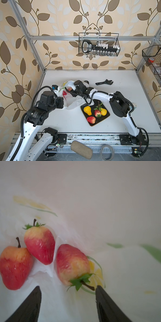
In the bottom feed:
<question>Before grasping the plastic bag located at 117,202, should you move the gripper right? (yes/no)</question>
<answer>Yes</answer>
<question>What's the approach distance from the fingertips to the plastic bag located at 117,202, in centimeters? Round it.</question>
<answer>Approx. 22 centimeters</answer>
